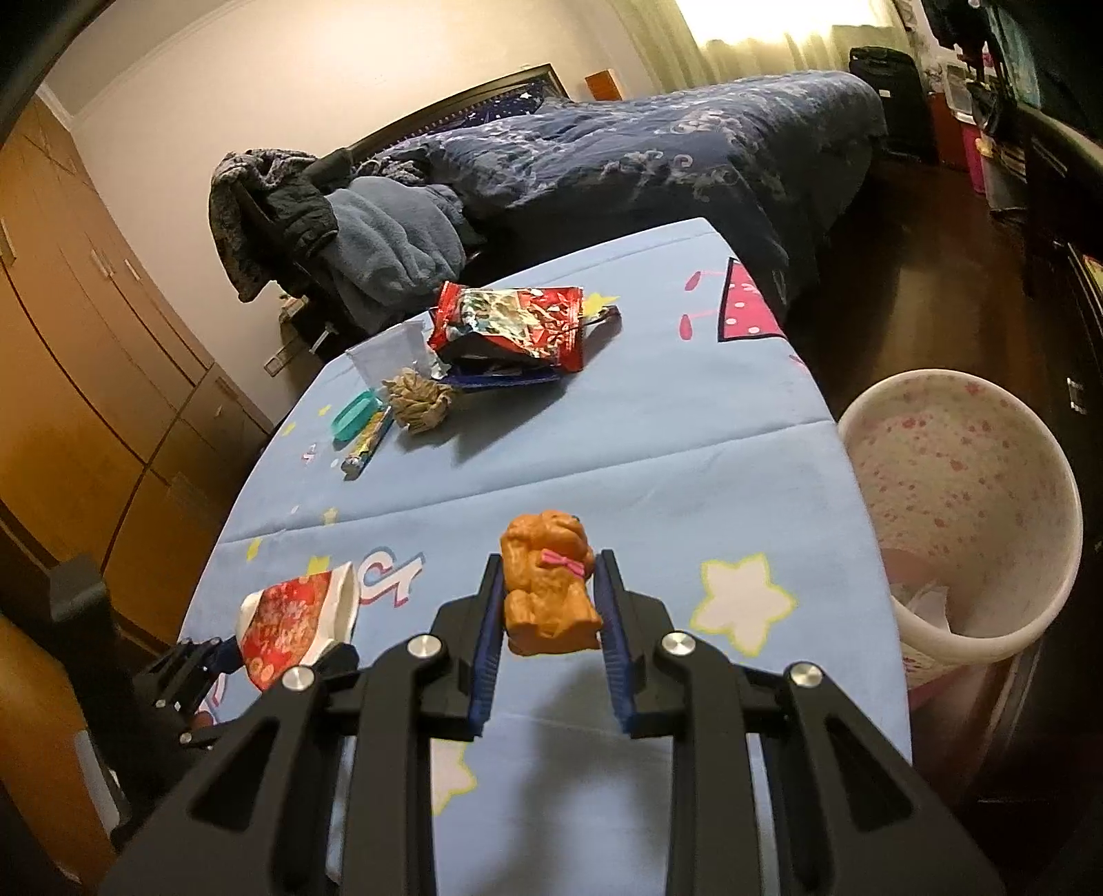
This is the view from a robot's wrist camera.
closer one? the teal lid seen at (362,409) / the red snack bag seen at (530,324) The red snack bag
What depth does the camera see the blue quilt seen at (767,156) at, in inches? 19.1 in
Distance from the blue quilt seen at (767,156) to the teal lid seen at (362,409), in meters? 0.690 m
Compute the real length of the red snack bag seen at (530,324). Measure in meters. 0.100 m
